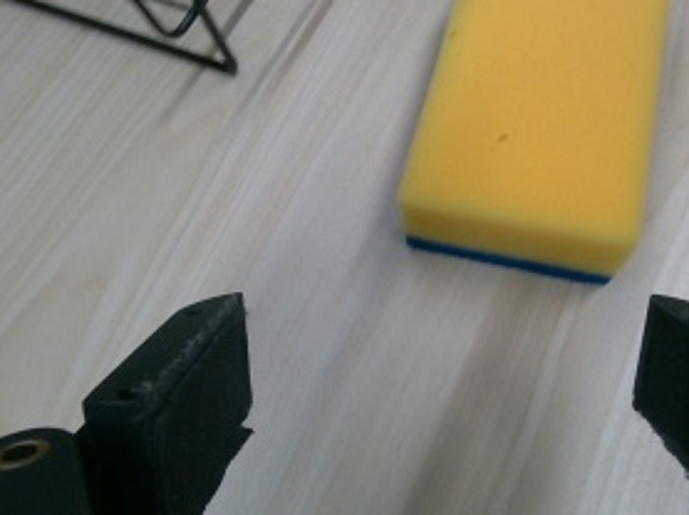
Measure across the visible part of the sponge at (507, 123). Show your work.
True size: about 6.9 cm
Endpoints: (421, 113), (650, 141)
Size in the image = sqrt((650 - 421)^2 + (141 - 113)^2) = 231 px
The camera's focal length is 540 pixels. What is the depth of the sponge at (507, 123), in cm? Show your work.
Distance = focal length * true size / size in the image = 540 * 6.9 / 231 = 16.1 cm
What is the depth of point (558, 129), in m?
0.160
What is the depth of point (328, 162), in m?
0.205
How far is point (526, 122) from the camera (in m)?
0.162
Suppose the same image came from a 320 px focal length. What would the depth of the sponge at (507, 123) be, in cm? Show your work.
Distance = focal length * true size / size in the image = 320 * 6.9 / 231 = 9.6 cm
